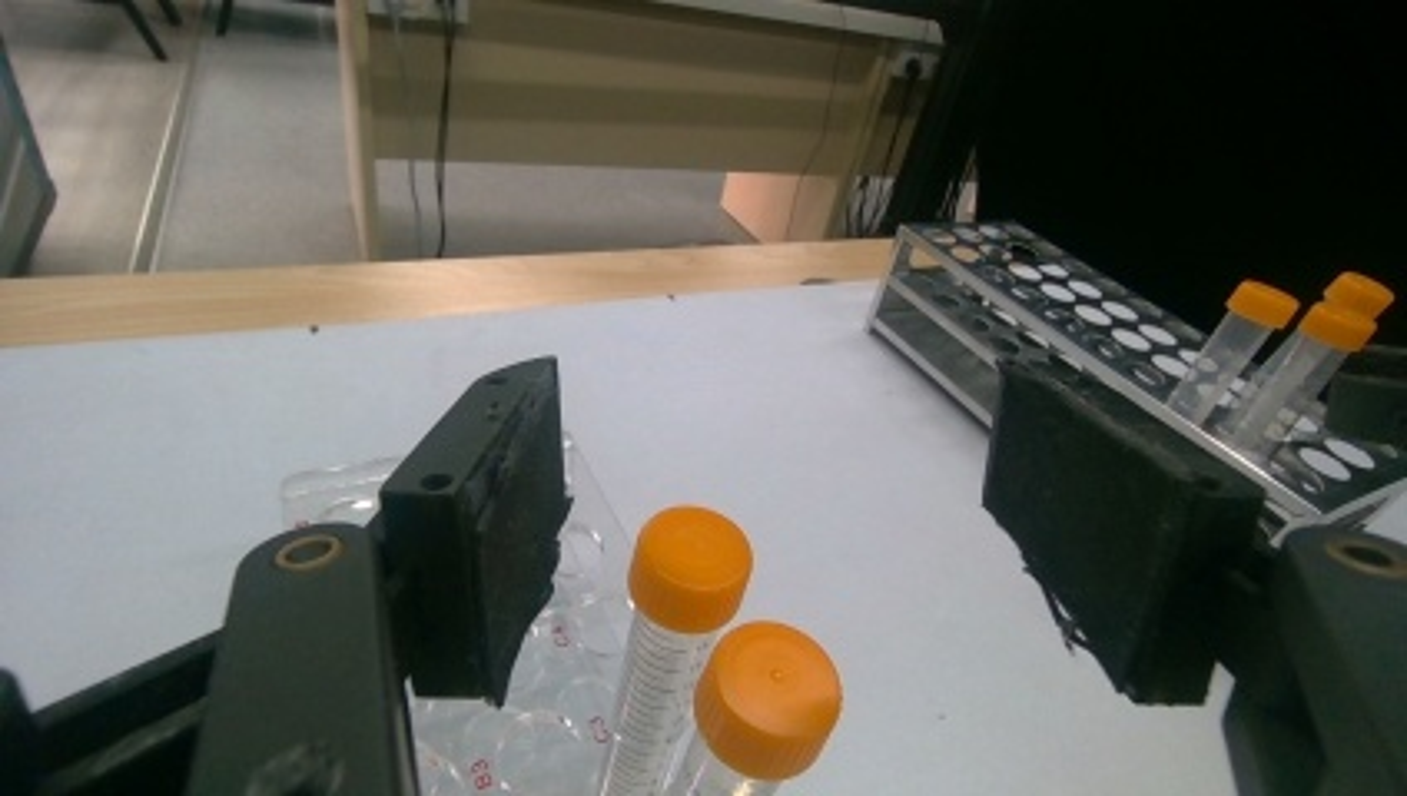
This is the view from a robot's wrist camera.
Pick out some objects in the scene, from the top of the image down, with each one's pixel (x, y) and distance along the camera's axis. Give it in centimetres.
1. metal test tube rack: [957, 300], 41.1 cm
2. clear plastic well plate: [549, 737], 14.5 cm

